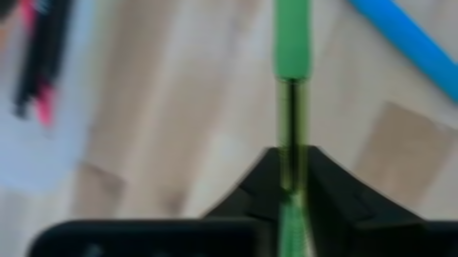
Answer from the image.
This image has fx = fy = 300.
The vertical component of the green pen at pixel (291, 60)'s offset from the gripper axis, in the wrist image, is 3.9 cm up.
